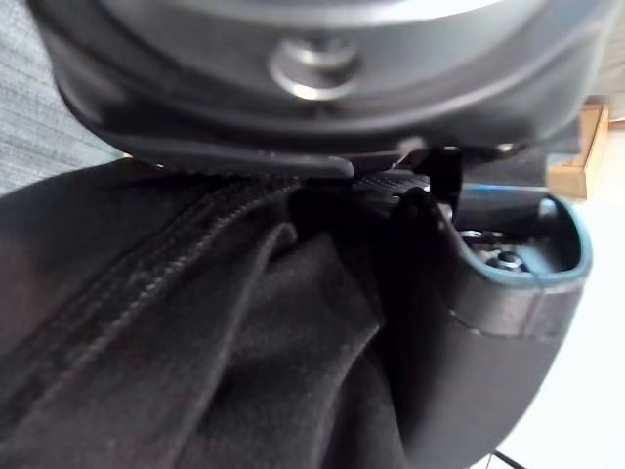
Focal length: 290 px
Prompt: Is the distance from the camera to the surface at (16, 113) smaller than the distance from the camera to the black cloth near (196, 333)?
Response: no

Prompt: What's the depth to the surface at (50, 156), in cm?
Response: Relative to the camera, the surface at (50, 156) sits at a depth of 46.2 centimetres.

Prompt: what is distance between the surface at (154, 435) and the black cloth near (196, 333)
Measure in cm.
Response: As the crow flies, the surface at (154, 435) to the black cloth near (196, 333) is 1.5 centimetres.

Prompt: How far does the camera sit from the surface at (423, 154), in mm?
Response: The distance between the lens and the surface at (423, 154) is 69 millimetres.

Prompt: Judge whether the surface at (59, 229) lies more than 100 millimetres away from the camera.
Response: no

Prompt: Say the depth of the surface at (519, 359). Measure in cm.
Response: The surface at (519, 359) lies at roughly 5.8 centimetres from the camera.

